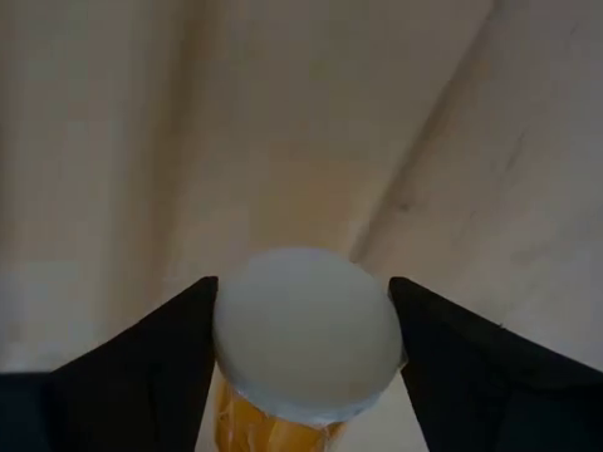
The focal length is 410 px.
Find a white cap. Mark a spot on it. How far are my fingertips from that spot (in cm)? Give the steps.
Where the fingertips would meet: at (309, 300), depth ≈ 11.0 cm
White cap: at (307, 327), depth ≈ 9.2 cm
Forward = object depth - fingertip depth = 9.2 - 11.0 = -1.8 cm
Right of the fingertips ≈ -0.2 cm
Down from the fingertips ≈ 0.3 cm
Total distance = √(forward² + right² + down²) = √((-1.8)² + (-0.2)² + 0.3²) = 1.8 cm
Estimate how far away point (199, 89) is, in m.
0.13
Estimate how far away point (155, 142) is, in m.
0.14
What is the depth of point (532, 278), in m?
0.15
